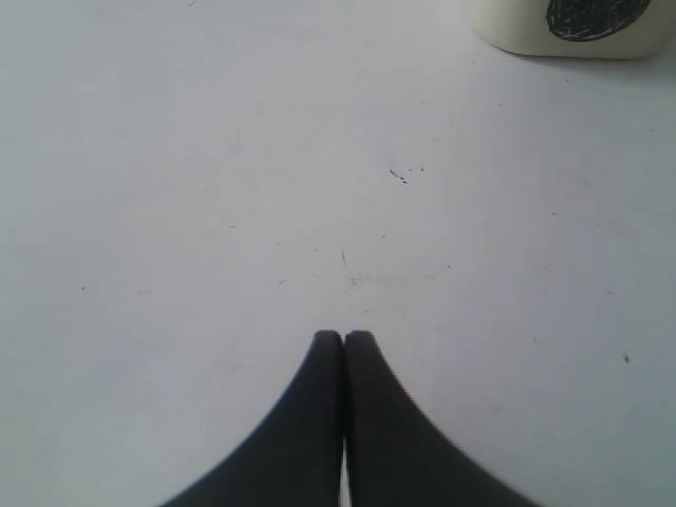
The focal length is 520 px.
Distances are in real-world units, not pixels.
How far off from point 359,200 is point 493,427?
0.152m

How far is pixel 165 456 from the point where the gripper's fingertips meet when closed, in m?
0.138

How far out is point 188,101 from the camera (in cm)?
38.5

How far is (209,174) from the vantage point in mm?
335

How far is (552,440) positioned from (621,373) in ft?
0.171

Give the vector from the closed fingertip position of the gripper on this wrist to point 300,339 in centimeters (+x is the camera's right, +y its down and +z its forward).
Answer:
(-1.9, 2.1, 13.3)

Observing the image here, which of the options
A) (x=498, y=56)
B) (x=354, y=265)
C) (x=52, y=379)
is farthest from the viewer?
(x=498, y=56)

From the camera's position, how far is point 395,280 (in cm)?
28.3

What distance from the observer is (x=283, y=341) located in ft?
0.825

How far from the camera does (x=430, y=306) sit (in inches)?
10.70

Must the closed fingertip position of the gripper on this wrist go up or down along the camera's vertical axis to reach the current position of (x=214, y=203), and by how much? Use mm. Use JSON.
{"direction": "up", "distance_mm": 48}

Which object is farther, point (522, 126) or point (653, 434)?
point (522, 126)

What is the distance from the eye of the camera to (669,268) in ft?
0.990

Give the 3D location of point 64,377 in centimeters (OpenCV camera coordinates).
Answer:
(-12.1, 6.6, 23.4)

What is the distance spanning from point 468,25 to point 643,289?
282 millimetres

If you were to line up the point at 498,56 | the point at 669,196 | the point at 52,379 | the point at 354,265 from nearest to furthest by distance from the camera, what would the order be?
the point at 52,379
the point at 354,265
the point at 669,196
the point at 498,56

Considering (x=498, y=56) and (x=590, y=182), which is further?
(x=498, y=56)

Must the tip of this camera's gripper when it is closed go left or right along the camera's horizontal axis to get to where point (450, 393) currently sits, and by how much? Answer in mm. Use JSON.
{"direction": "right", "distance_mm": 51}

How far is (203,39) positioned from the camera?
0.440m

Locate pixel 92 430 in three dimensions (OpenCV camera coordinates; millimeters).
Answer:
(-103, 85, 223)

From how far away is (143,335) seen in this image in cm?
25.1

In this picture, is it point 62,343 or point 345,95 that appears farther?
point 345,95

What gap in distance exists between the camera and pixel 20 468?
0.213 metres

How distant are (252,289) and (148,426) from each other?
0.265 ft

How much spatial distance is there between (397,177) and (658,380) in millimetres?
180

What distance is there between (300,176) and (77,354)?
6.44 inches

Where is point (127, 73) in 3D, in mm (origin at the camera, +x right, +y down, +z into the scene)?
(-161, -121, 405)
